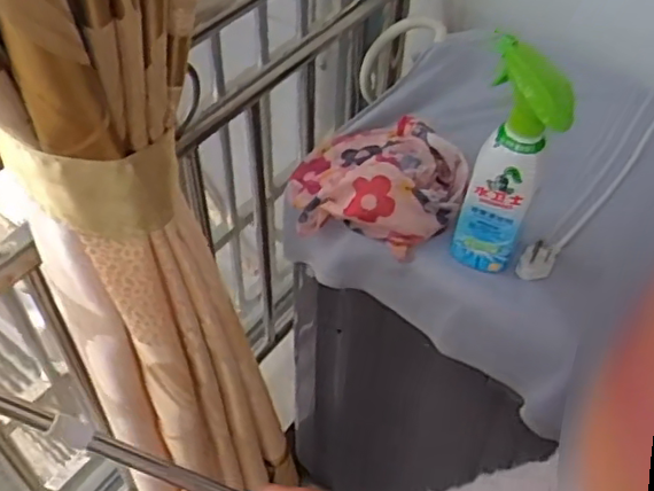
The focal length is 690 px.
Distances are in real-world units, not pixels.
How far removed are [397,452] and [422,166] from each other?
101.3 cm

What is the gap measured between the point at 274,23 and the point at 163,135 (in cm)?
115.1

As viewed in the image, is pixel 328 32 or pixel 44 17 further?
pixel 328 32

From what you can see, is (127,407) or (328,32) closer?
(127,407)

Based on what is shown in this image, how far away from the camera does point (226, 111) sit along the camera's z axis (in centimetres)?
93.3

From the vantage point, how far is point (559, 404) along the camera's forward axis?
70.2cm

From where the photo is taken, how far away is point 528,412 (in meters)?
0.718

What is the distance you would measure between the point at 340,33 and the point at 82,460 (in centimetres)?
81.5

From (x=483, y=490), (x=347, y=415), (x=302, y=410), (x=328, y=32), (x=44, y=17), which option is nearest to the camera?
(x=44, y=17)

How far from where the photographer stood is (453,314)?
0.731 m

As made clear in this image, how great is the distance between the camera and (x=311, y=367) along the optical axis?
145.0cm

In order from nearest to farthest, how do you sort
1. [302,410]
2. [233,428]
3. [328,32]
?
[233,428] → [328,32] → [302,410]

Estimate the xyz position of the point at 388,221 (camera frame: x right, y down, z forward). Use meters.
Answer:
(0.064, -0.025, 0.717)

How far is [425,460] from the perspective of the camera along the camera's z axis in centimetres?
156.3

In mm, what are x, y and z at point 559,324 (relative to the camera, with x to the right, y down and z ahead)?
(236, 80, 699)

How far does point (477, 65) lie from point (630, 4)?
397mm

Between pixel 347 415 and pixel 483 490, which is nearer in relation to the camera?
pixel 483 490

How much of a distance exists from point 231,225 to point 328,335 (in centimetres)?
32.7

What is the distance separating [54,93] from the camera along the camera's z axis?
35.1cm

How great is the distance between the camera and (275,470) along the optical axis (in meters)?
0.858

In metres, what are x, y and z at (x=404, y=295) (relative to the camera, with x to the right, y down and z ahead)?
(0.086, 0.055, 0.764)

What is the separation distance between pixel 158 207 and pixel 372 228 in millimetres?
332

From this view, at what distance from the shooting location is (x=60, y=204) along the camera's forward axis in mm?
429
